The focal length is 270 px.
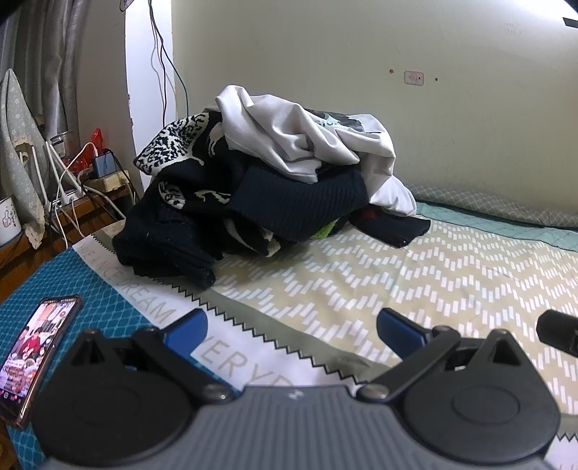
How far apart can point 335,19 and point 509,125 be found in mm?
342

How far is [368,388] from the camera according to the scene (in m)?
0.061

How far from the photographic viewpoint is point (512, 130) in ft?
0.966

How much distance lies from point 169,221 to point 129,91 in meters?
0.478

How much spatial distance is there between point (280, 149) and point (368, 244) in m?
0.131

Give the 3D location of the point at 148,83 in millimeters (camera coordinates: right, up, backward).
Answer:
(-345, 390, -481)

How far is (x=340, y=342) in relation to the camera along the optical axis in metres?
0.164

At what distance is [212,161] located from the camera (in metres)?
0.240

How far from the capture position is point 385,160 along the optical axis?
0.242 meters

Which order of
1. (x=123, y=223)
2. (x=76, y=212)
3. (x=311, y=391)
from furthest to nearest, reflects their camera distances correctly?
(x=76, y=212)
(x=123, y=223)
(x=311, y=391)

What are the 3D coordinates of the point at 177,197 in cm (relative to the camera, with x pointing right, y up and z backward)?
(-11.1, 4.8, -23.6)

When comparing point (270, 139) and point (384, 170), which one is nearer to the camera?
point (270, 139)

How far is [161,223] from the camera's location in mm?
219

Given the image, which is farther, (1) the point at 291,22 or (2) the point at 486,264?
(1) the point at 291,22

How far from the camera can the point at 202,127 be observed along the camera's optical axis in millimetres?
238

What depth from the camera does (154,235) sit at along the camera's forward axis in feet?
0.690

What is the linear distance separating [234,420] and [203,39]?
0.681 metres

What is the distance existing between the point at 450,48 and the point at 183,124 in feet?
1.352

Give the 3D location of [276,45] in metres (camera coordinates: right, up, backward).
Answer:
(-0.033, 0.385, -0.404)

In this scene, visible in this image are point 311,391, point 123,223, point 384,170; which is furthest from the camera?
point 123,223

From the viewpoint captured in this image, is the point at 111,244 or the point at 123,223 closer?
the point at 111,244

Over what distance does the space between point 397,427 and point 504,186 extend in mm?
460

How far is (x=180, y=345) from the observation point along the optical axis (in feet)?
0.332
